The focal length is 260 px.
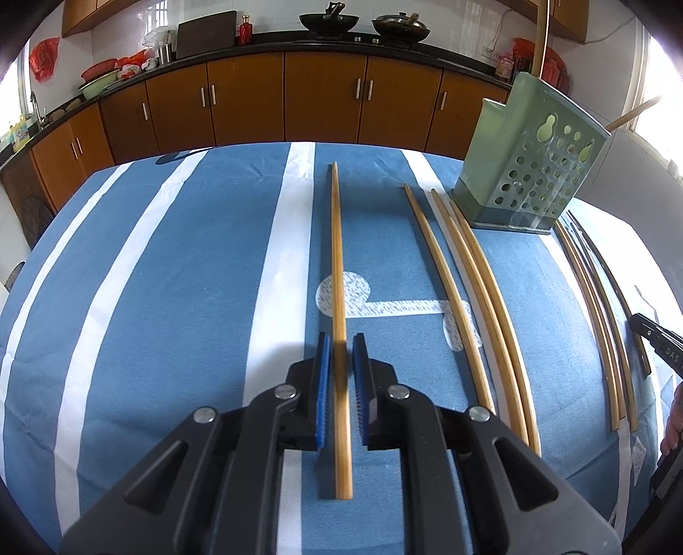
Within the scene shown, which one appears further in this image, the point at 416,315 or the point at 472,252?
the point at 472,252

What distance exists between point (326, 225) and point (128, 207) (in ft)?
0.69

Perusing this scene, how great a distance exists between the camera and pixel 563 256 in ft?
0.68

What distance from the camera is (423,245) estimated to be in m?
0.19

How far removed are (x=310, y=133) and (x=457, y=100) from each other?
2.644 feet

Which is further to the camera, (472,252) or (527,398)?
(472,252)

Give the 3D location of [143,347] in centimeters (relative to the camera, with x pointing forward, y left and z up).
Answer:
(11.7, 11.5, -4.0)

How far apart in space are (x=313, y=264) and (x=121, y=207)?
0.22 m

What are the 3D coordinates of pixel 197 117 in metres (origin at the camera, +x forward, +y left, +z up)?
(1.026, 0.750, 0.839)

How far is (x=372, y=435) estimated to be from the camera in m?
0.06

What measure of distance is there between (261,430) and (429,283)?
13.8cm

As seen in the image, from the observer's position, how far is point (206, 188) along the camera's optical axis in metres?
0.21

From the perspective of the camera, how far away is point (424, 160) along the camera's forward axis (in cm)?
28.5

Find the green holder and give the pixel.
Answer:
(529, 171)

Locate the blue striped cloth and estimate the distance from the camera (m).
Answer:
(179,273), 0.152 m

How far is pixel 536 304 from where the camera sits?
0.530 ft

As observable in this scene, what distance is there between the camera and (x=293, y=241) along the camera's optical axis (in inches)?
7.02

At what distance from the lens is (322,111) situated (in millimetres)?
1108

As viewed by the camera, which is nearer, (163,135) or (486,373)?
(486,373)
